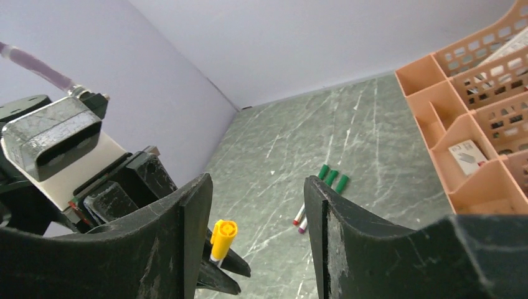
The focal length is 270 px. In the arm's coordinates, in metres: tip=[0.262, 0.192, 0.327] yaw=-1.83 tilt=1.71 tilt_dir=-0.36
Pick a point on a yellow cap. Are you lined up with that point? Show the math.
Yellow cap: at (226, 230)
Spot straight below the gripper: below the picture
Error right in the picture ≈ -0.042 m
Error up in the picture ≈ -0.003 m
Picture right, in the arm's axes = (cos(yaw), sin(yaw)) = (cos(-1.83), sin(-1.83)) = (-0.256, -0.967)
Picture up, in the arm's axes = (-sin(yaw), cos(yaw)) = (0.967, -0.256)
Move = error right * picture right + error up * picture up = -0.042 * (-0.256, -0.967) + (-0.003) * (0.967, -0.256) = (0.008, 0.041) m
Goal = tip + move = (0.262, 0.192) + (0.008, 0.041) = (0.270, 0.233) m
Distance to move = sqrt(0.008^2 + 0.041^2) = 0.042 m
Lined up (within 0.02 m)? 0.042 >= 0.02, so no
